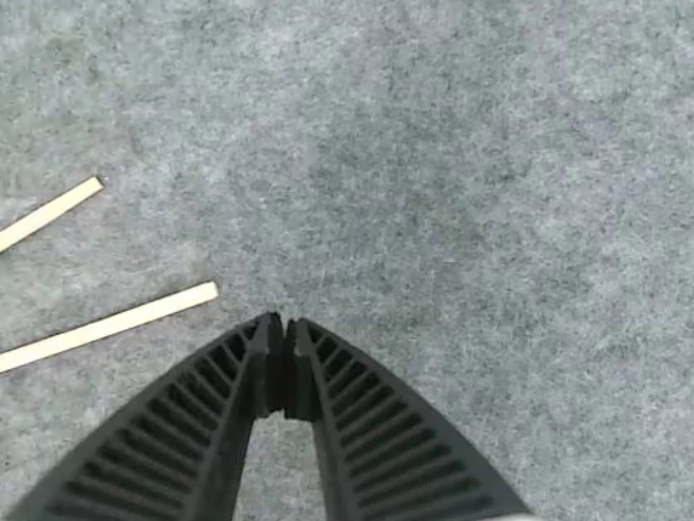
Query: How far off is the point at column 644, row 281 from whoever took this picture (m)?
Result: 0.195
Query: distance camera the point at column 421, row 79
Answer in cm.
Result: 20.3
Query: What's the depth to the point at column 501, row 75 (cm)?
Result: 20.2
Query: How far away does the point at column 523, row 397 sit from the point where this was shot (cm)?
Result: 19.4
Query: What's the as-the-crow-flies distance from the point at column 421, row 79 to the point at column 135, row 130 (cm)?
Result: 9.3
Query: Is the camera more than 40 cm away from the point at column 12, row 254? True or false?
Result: False
